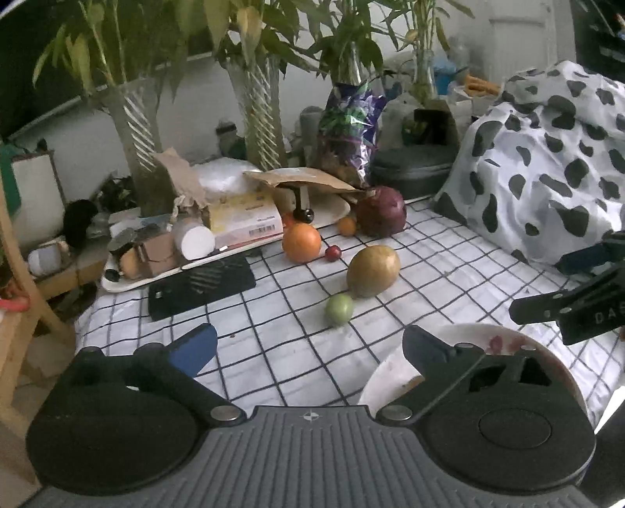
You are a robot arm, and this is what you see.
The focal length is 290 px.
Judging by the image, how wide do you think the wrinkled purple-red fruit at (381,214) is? 7.2 cm
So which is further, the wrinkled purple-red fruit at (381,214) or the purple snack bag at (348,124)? the purple snack bag
